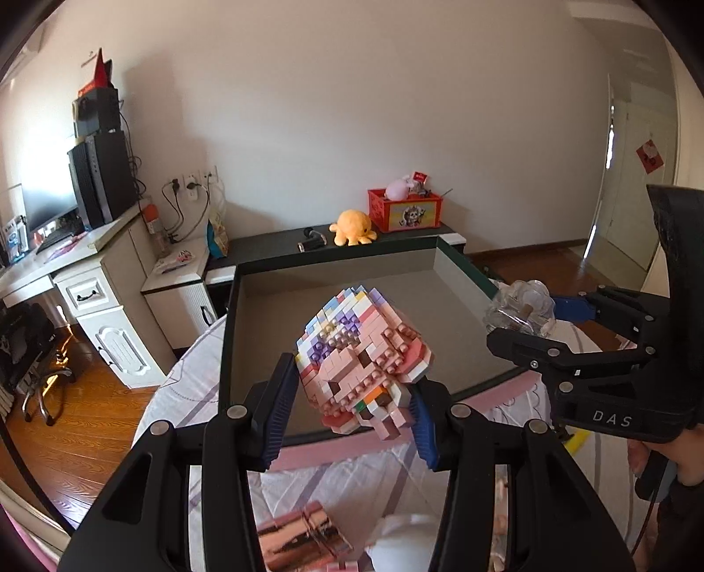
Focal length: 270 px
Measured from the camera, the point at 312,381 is 4 in away.
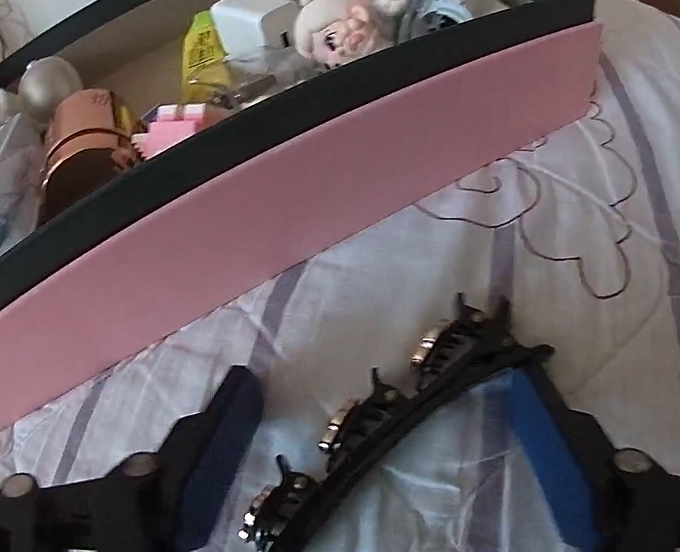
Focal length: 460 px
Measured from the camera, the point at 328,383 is 5 in away.
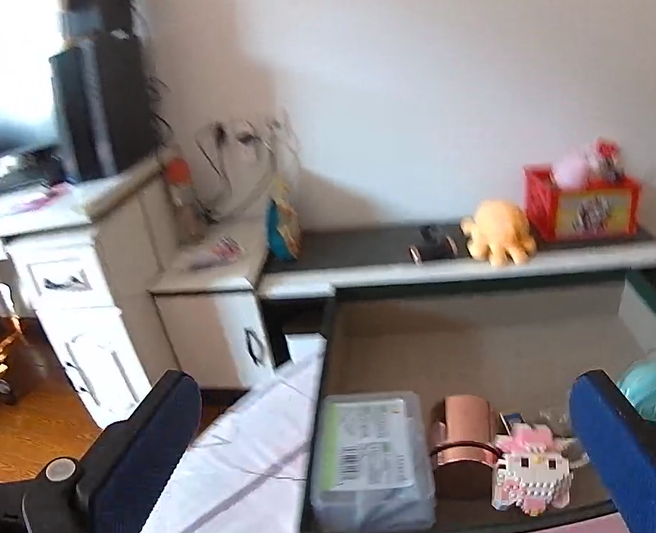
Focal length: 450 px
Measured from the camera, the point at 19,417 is 51 in away.
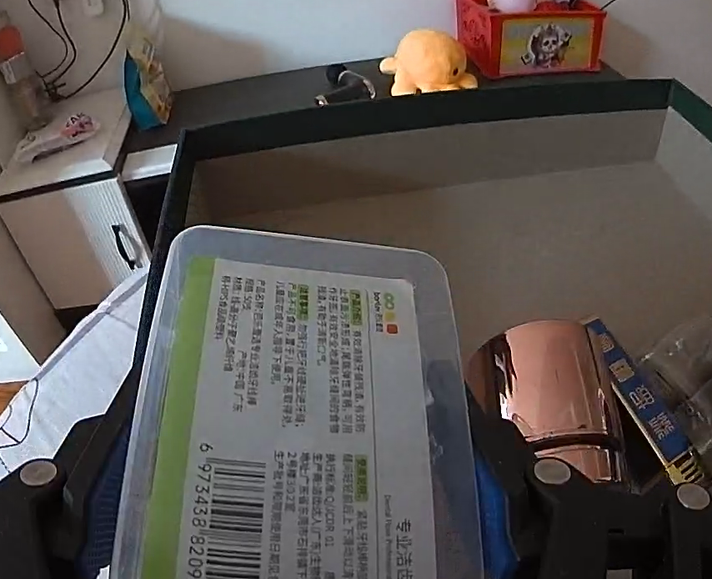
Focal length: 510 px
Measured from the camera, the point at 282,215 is 10 in away.
